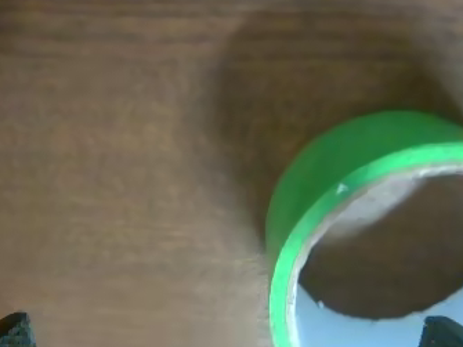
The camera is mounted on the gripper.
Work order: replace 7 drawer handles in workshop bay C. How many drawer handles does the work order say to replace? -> 7 drawer handles
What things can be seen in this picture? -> A green ring-shaped roll on a brown wood-grain surface, a pale area at the lower right, and dark gripper tips at the bottom corners.
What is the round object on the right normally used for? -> It looks like a roll of adhesive tape, which is used for sticking, sealing or marking things.
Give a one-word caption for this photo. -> Tape
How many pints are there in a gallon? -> There are 8 pints in a gallon.
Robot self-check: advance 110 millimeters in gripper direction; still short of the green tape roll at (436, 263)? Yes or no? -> No
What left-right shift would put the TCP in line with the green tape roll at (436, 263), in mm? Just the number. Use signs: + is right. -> +77
